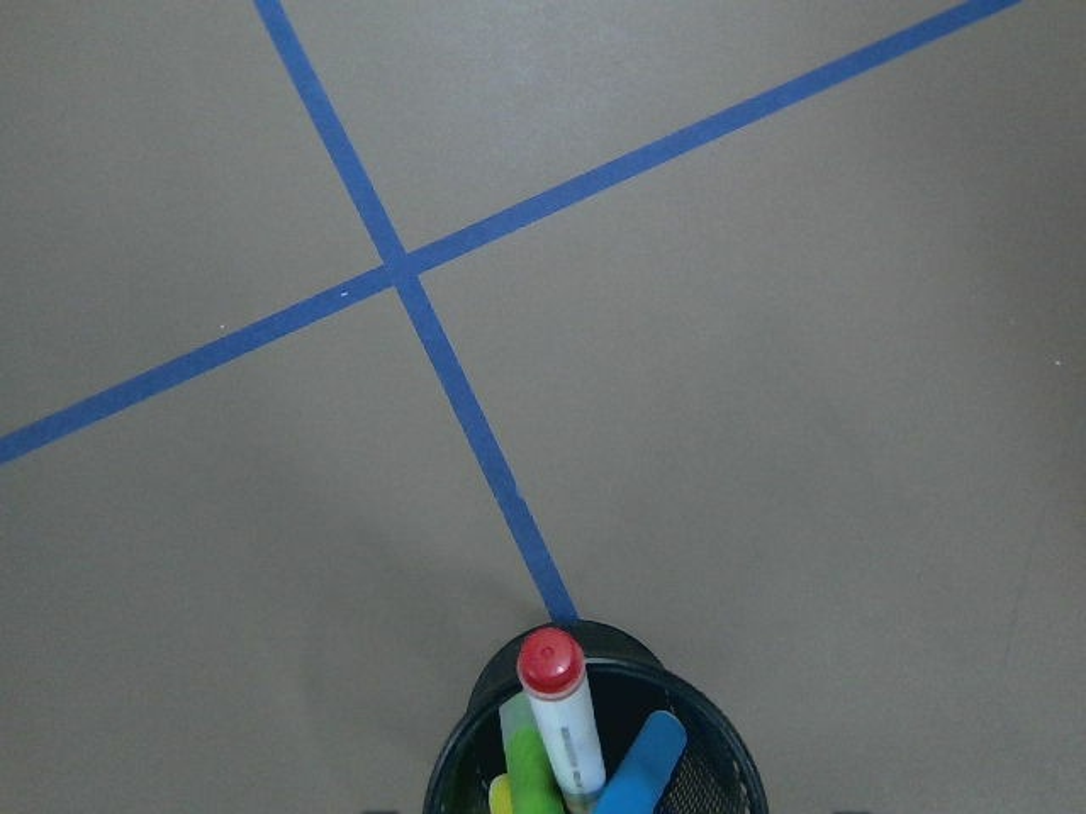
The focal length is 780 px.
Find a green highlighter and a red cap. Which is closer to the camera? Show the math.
Green highlighter: pixel (521, 770), depth ≈ 24.2 cm
Red cap: pixel (552, 657), depth ≈ 17.9 cm
Comparison: 17.9 < 24.2
Closer to the camera: red cap
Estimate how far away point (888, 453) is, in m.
0.32
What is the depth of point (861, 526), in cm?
31.0
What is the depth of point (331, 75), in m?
0.33
